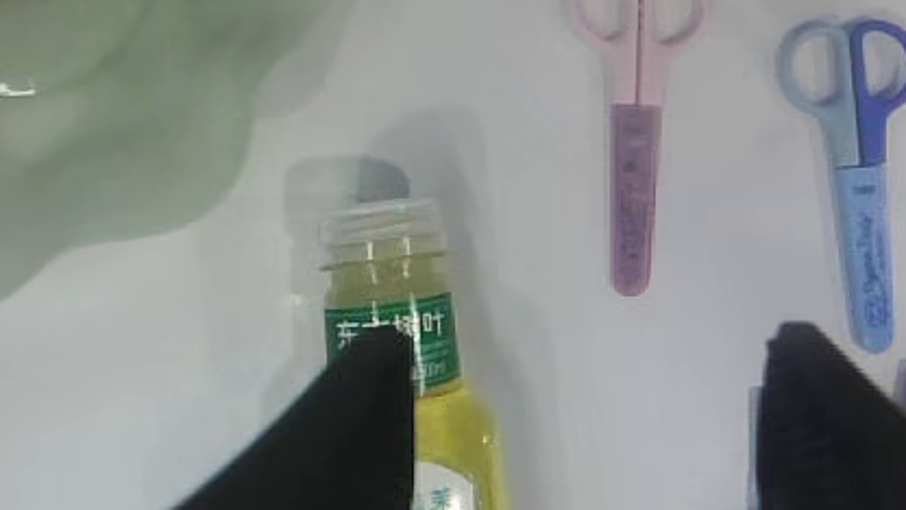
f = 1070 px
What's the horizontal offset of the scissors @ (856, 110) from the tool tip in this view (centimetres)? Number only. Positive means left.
-10.3
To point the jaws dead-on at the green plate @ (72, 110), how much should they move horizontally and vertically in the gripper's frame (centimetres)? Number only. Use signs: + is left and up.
(17.0, -5.5)
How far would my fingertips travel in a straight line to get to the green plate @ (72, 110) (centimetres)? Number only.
29.6
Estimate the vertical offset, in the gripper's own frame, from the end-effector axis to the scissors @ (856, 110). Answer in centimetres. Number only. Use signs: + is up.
-6.8
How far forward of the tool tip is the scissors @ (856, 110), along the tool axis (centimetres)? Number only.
27.3
